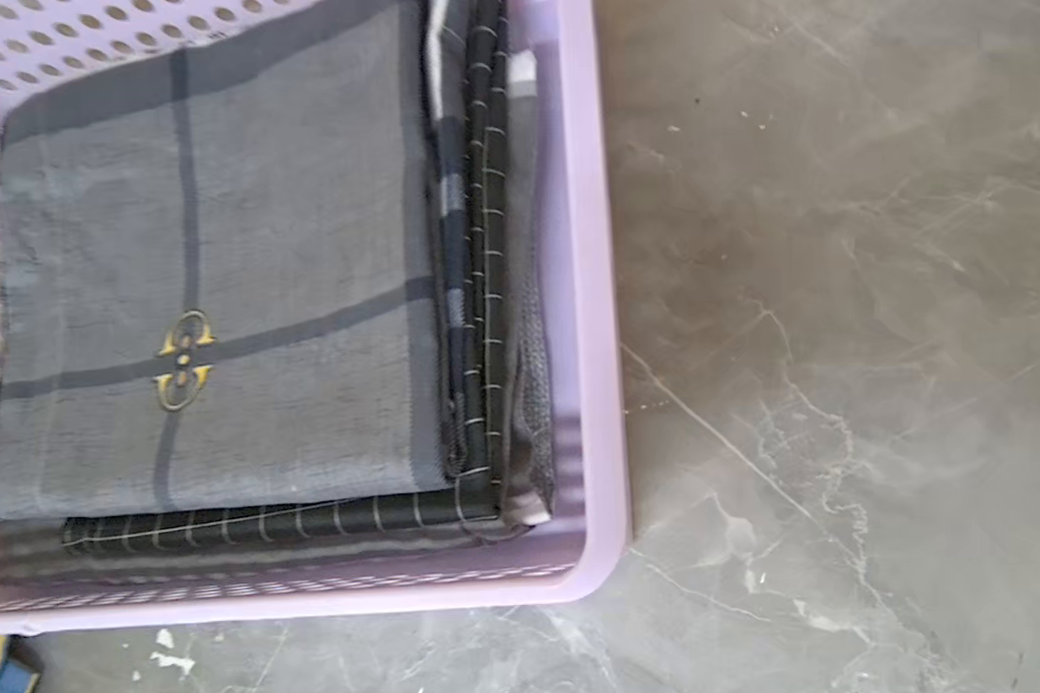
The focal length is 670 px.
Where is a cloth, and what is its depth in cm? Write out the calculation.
Pixel: (218, 228)
Edges: (192, 49), (216, 506)
Size in the image = sqrt((216 - 192)**2 + (506 - 49)**2) = 458 px
Real size ~ 18.5 cm
Depth = focal length * real size / size in the image = 670 * 18.5 / 458 = 27.1 cm
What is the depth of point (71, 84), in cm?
30.8
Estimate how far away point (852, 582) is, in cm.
24.4
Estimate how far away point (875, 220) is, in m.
0.261
